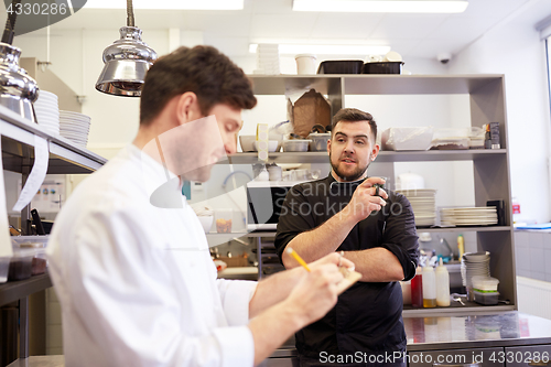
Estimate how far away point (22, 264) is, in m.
0.984
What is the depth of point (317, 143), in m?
2.436
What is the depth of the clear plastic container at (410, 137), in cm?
248.6
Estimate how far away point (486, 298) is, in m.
2.492
